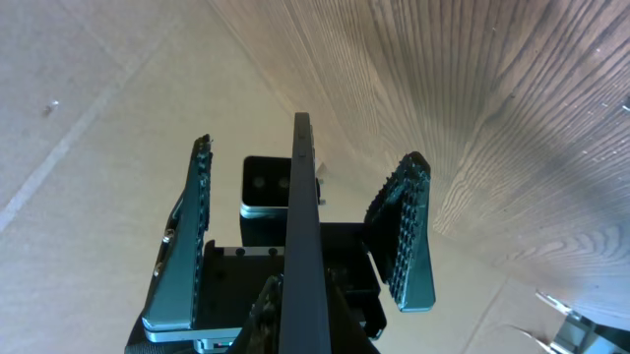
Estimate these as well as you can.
the surface at (149, 45) range from camera (centimetres): 41
the surface at (94, 29) or the surface at (305, 220) farther away: surface at (94, 29)
depth of the surface at (606, 291) (centimetres): 53
camera range to the surface at (257, 102) (centimetres): 64
camera range to the surface at (627, 226) (centimetres): 32
depth at the surface at (616, 162) (centimetres): 25
the surface at (606, 291) → the surface at (305, 220) length (centimetres): 68
